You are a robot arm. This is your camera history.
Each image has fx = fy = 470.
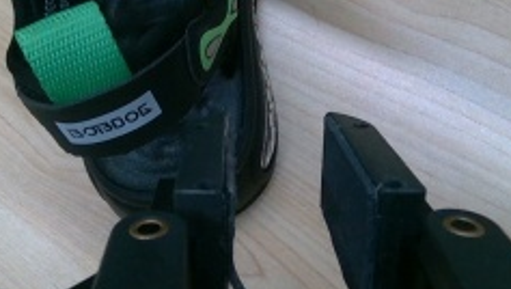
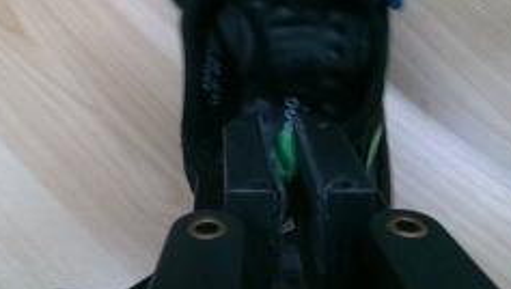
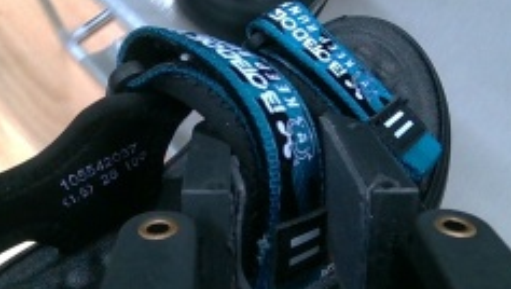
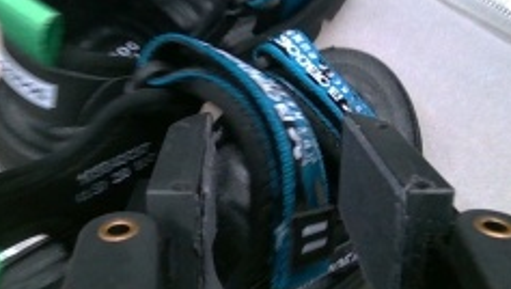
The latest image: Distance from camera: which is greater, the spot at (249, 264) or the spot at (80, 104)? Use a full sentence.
Between the spot at (249, 264) and the spot at (80, 104), the one lying at greater depth is the spot at (80, 104).
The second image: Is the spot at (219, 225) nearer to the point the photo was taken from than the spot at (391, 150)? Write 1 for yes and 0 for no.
1
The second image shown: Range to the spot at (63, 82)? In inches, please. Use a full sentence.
The camera depth at the spot at (63, 82) is 8.0 inches.
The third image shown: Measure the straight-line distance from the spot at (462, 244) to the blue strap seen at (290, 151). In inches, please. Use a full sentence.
Measured point to point, the spot at (462, 244) and the blue strap seen at (290, 151) are 1.4 inches apart.
